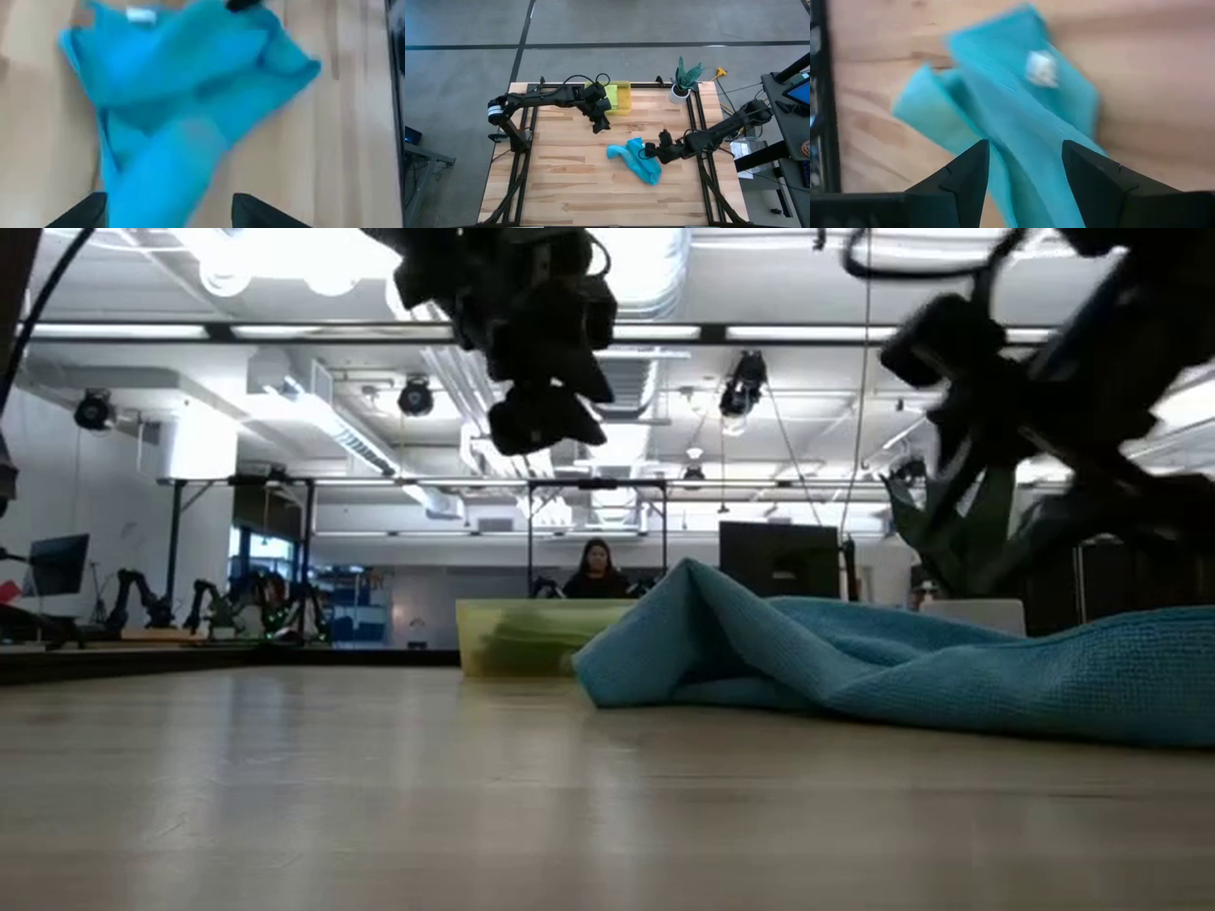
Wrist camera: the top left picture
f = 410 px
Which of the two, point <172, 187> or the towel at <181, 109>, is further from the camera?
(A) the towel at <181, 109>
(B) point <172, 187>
A
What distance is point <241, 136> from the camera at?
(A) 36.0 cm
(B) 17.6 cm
A
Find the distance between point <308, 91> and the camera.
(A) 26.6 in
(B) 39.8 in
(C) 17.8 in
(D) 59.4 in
C
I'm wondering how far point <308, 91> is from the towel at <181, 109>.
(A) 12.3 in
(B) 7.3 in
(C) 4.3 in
B
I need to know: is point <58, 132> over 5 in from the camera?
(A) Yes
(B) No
A
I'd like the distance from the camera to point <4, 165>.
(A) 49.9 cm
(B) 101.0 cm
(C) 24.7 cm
C
